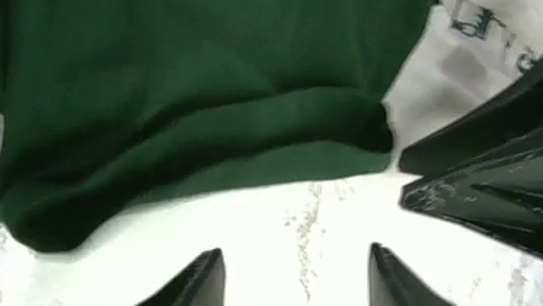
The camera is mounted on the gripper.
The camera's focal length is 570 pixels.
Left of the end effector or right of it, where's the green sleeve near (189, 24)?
Left, I think.
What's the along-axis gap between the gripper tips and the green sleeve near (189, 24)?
11.2 centimetres ahead.
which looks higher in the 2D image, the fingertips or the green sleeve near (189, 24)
In the 2D image, the green sleeve near (189, 24) appears higher than the fingertips.
